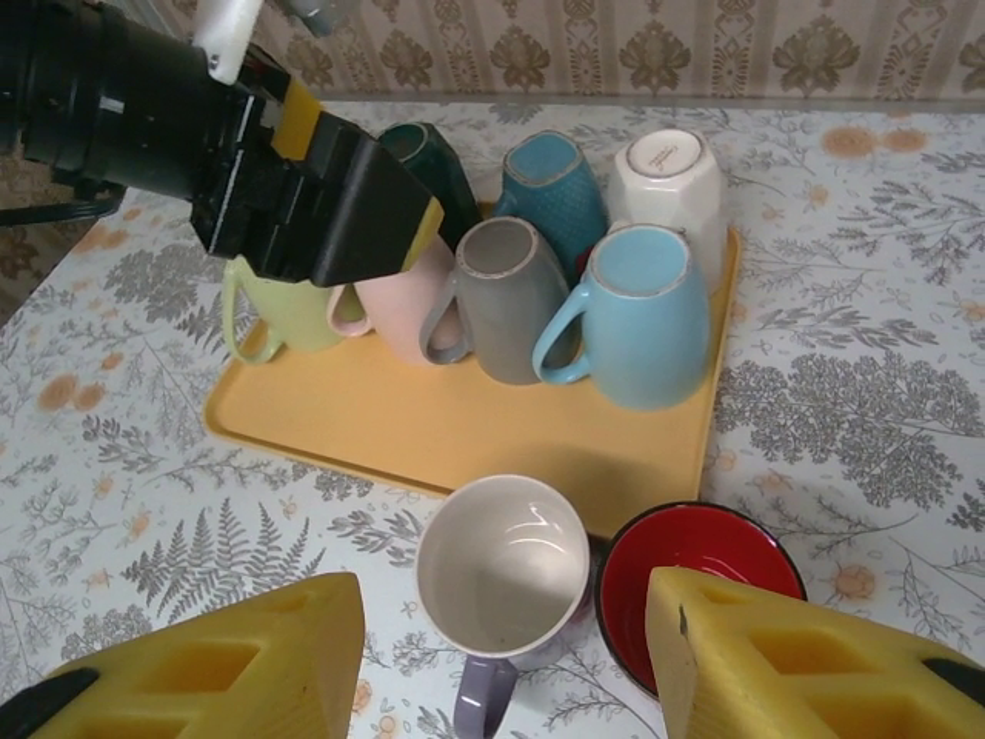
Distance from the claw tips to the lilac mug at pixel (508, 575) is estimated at 11.0 inches.
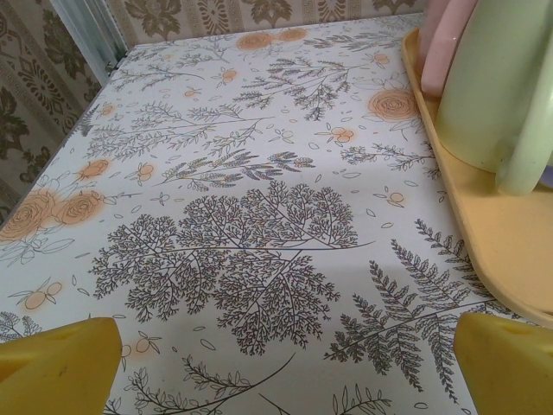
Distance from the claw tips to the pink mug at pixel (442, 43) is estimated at 7.8 inches.
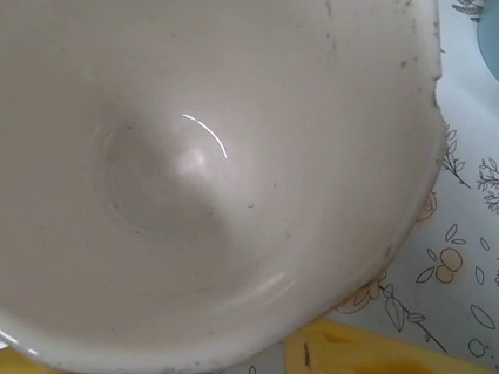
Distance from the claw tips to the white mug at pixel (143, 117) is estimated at 3.1 inches.
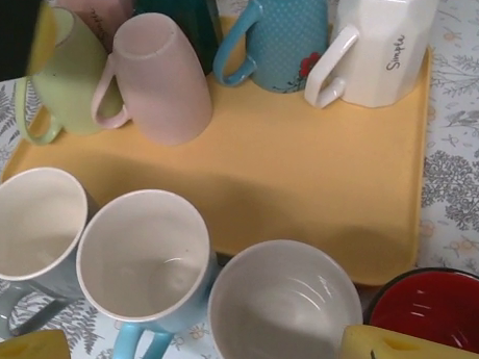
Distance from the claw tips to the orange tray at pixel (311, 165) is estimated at 11.5 inches.
